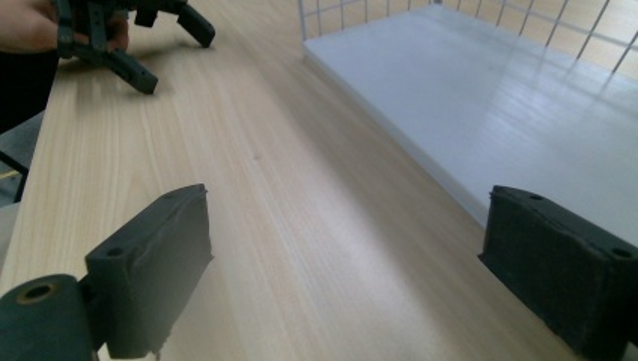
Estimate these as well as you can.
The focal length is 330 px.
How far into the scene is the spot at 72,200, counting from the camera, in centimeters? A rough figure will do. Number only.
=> 21
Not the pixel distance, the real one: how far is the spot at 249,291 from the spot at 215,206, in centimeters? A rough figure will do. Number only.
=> 6
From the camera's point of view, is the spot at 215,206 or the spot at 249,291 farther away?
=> spot at 215,206
